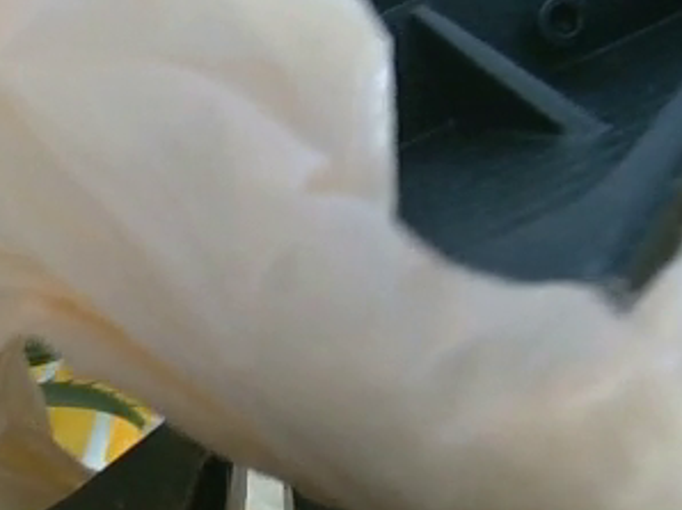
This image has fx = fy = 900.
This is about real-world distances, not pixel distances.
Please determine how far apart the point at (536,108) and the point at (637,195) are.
29 mm

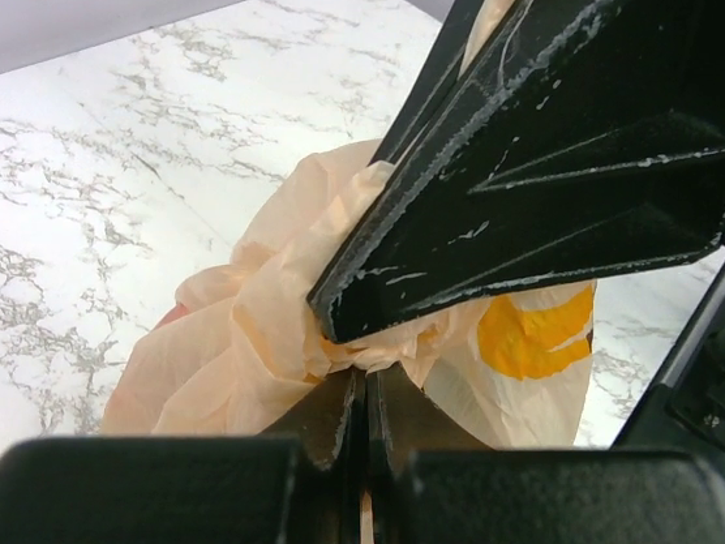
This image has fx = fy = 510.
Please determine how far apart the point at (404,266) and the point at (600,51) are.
46 mm

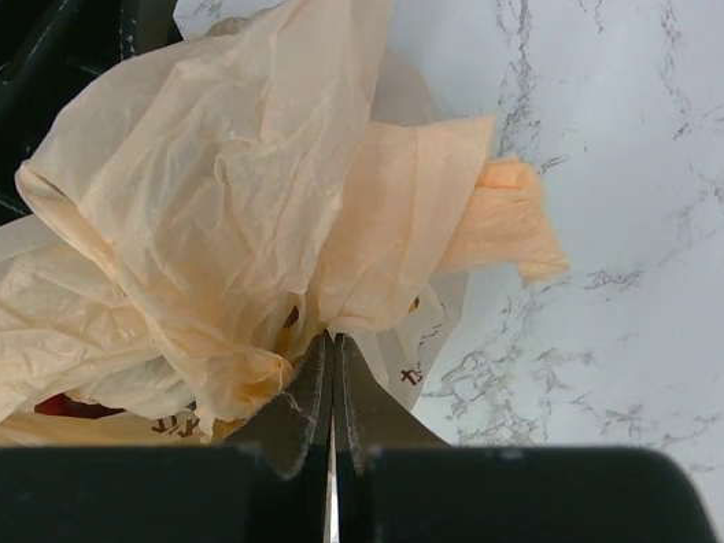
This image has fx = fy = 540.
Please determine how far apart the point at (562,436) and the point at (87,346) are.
327 mm

